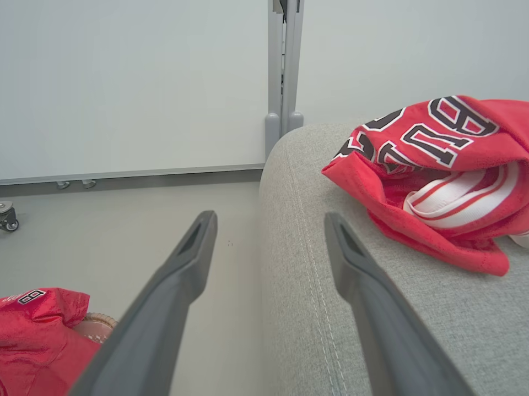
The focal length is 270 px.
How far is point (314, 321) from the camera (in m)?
0.211
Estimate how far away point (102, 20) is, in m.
0.564
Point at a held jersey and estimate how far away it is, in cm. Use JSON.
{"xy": [17, 324], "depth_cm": 28.5}
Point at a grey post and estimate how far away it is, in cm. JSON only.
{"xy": [275, 81], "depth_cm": 68.0}
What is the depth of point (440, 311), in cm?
17.9
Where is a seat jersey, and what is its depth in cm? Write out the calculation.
Location: (459, 165)
Edge pixels: (461, 268), (476, 99)
Size in the image = sqrt((476 - 461)^2 + (268 - 99)^2) = 170 px
Actual size ≈ 12.9 cm
Distance = focal length * actual size / size in the image = 270 * 12.9 / 170 = 20.5 cm
